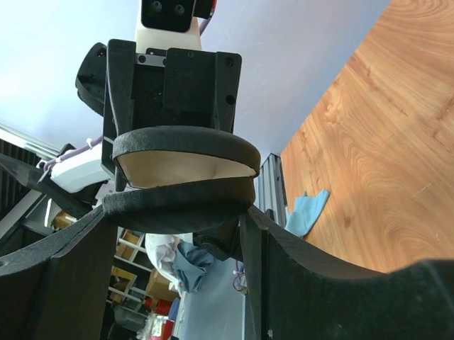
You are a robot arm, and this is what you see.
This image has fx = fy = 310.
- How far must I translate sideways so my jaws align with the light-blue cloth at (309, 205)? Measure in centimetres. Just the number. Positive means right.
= +19.6
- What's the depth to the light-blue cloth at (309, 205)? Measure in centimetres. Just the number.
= 49.7
